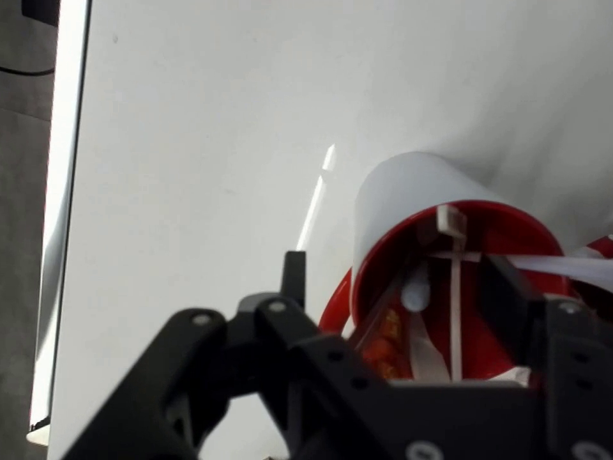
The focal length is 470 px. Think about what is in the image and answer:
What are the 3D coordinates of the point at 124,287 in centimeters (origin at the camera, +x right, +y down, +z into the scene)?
(-13.0, 4.1, 33.4)

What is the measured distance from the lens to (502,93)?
0.266 metres

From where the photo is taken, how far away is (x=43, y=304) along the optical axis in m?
0.403

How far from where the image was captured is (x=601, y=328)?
0.121 metres

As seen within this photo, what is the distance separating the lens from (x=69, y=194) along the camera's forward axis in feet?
1.082

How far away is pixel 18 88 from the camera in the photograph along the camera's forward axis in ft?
4.017

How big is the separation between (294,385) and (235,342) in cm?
2.2

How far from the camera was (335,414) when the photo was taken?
0.082 m

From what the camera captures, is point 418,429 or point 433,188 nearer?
point 418,429

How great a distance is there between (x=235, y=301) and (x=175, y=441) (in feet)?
0.833

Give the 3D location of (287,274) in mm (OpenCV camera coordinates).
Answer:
(-6, 14, 144)

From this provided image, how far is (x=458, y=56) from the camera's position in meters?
0.260

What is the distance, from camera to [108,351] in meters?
0.358

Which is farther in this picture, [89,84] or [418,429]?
[89,84]

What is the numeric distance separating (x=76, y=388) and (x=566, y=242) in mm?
375

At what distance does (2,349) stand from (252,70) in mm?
1697

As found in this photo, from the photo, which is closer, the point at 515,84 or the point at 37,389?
the point at 515,84

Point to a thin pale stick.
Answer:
[456,306]
